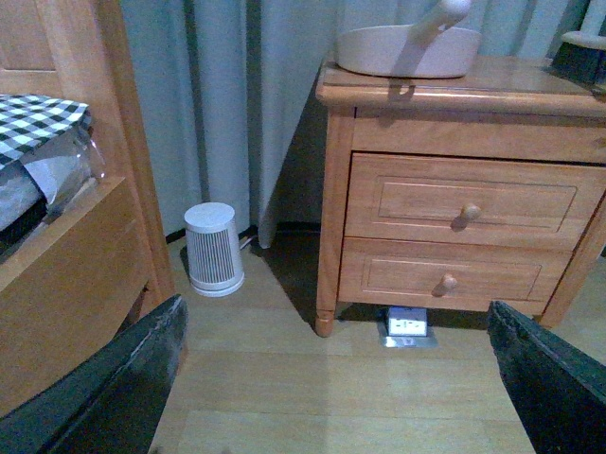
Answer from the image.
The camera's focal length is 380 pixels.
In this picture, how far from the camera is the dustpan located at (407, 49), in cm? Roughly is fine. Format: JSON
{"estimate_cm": 52}

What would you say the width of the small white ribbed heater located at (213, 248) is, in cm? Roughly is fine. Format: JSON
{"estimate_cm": 12}

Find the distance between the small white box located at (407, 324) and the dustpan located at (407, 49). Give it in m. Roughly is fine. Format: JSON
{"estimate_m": 0.51}

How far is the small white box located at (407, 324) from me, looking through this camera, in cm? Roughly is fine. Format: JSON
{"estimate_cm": 77}

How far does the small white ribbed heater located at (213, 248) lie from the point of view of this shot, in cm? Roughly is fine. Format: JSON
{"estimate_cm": 81}

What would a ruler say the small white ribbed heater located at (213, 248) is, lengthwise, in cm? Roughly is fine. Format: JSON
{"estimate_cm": 21}

